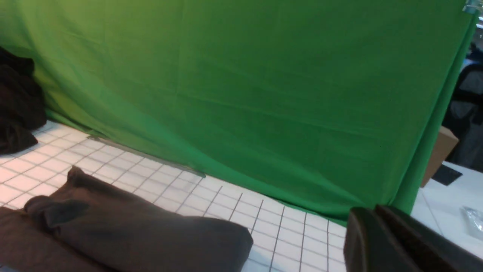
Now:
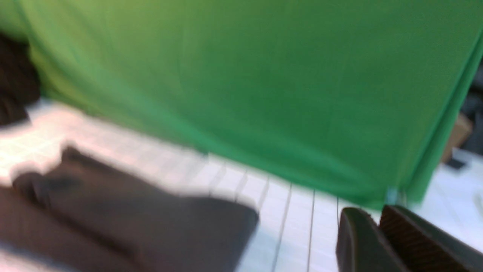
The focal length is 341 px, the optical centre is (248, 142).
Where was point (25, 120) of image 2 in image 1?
[34, 146]
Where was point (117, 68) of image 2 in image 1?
[120, 93]
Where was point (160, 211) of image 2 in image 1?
[160, 234]
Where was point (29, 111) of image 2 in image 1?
[37, 136]
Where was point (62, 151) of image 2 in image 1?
[69, 174]
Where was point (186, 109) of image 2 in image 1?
[185, 132]
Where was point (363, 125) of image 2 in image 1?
[349, 147]
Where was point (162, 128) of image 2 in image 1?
[162, 149]
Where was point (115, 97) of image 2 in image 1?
[117, 120]
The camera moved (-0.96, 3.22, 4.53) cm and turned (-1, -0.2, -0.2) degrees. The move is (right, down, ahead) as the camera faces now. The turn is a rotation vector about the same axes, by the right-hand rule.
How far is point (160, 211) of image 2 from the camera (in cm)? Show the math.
Match in image 1: (160, 234)
Lens distortion: small
Corrected for the turn = (160, 234) rotated by (1, 0.2, 0.2) degrees = (161, 227)
Shift in y = 227 - 211 = 16 px
Pixels from centre = 227 - 142 = 85 px
Depth = (focal length · move down - pixels from centre · move ahead) / shift = (341 · 3.22 - 85 · 4.53) / 16 = (1098.02 - 385.05) / 16 = 712.97 / 16 = 44.6 cm
